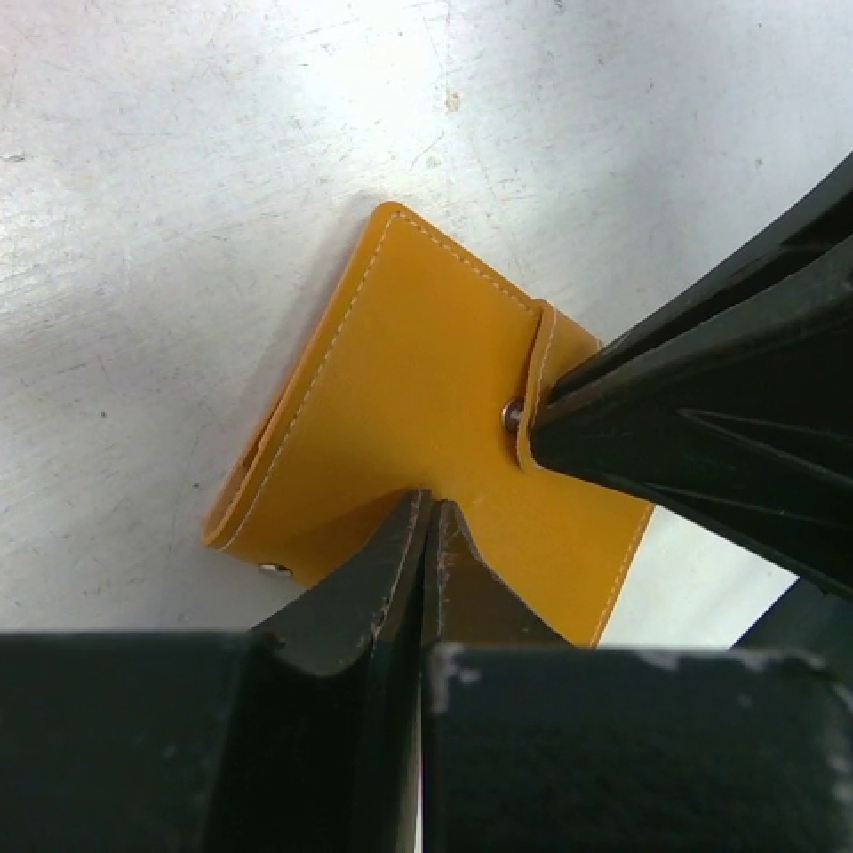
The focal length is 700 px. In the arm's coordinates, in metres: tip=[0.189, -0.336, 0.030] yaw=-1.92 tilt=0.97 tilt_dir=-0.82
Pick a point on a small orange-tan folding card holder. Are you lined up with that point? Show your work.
Small orange-tan folding card holder: at (427, 342)
Spot straight below the gripper: (393, 504)
Gap right in the image ~ 0.000 m
Gap up in the image ~ 0.037 m
Image right, in the arm's axes = (cos(yaw), sin(yaw)) = (cos(-1.92), sin(-1.92)) = (-0.342, -0.940)
Image up, in the arm's axes = (-sin(yaw), cos(yaw)) = (0.940, -0.342)
Move = gap right * image right + gap up * image up = 0.000 * (-0.342, -0.940) + 0.037 * (0.940, -0.342) = (0.035, -0.013) m
Goal = tip + move = (0.189, -0.336) + (0.035, -0.013) = (0.224, -0.349) m
Length of the move = sqrt(0.035**2 + (-0.013)**2) = 0.037 m
Lined up (within 0.02 m)? 0.037 >= 0.02, so no
